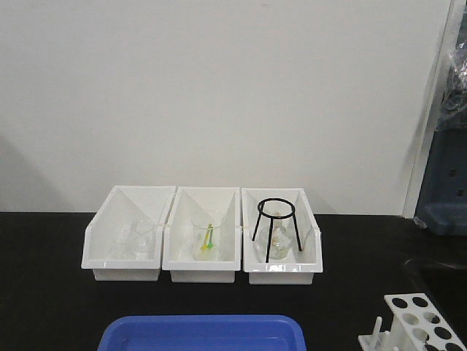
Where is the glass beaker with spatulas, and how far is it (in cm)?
(206, 243), 81.9 cm
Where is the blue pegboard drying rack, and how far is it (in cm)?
(441, 209), 92.1 cm
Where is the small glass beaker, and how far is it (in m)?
(130, 238), 0.875 m
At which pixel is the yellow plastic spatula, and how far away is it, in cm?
(205, 246), 82.3 cm
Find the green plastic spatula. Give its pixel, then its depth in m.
(210, 245), 0.830 m
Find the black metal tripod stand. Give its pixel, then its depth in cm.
(282, 199), 88.2 cm
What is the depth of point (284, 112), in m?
0.87
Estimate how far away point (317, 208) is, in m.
0.98
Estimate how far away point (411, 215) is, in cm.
96.8
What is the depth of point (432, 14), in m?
0.77
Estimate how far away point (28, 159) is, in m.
0.94
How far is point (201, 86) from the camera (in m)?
0.85
